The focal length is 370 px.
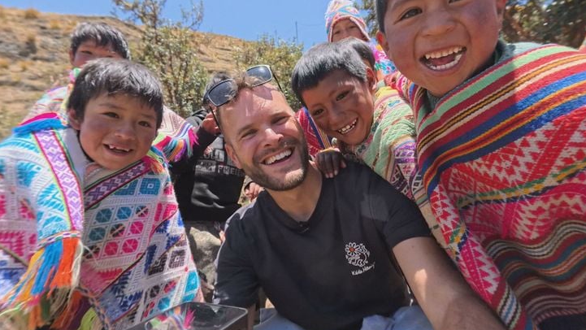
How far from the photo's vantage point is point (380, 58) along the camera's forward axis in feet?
10.0

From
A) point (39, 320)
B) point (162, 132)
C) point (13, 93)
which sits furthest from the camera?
point (13, 93)

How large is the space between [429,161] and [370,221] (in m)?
0.49

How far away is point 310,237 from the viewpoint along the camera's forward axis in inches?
75.3

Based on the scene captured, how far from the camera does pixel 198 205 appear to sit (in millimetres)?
3503

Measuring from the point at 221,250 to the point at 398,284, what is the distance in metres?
0.98

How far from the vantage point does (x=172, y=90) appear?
886 cm

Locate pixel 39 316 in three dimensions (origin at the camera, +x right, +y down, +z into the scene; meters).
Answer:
(-1.16, 0.70, 1.71)

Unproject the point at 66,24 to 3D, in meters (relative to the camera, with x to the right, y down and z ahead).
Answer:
(-12.88, -7.97, 21.03)

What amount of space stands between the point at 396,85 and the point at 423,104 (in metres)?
0.63

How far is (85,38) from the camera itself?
2922 mm

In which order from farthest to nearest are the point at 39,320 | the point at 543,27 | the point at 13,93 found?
the point at 13,93 → the point at 543,27 → the point at 39,320

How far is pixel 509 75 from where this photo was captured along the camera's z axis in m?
1.21

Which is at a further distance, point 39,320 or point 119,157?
point 119,157

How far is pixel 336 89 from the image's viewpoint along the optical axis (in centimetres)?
219

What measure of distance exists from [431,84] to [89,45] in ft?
8.92

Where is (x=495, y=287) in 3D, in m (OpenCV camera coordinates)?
(0.70, 0.42, 1.27)

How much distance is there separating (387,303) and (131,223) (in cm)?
150

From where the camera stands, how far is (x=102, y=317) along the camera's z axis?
6.84 feet

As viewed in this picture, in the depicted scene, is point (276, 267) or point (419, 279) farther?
point (276, 267)

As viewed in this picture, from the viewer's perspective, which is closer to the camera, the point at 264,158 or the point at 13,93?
the point at 264,158

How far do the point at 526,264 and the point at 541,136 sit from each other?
0.59m

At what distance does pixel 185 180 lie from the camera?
11.2 ft
